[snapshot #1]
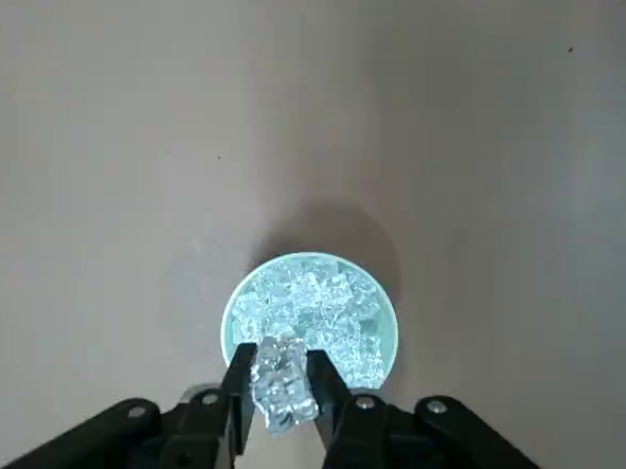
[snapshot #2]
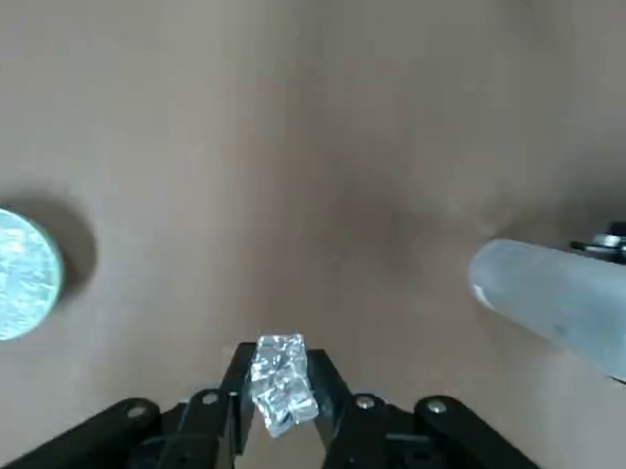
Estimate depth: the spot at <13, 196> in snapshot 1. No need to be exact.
344 mm
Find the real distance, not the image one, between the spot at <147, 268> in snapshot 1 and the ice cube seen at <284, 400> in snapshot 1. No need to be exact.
262 mm
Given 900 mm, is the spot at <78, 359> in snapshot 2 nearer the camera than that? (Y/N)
Y
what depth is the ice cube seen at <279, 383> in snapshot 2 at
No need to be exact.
135 mm
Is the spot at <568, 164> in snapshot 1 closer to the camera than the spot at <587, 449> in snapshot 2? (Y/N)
Y
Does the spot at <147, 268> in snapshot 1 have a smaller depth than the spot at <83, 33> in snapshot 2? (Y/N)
Y
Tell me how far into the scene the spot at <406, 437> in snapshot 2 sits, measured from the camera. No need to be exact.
98 mm
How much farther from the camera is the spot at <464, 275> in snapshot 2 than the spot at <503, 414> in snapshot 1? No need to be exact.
129 mm
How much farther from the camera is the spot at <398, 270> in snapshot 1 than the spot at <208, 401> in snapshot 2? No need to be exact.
252 mm
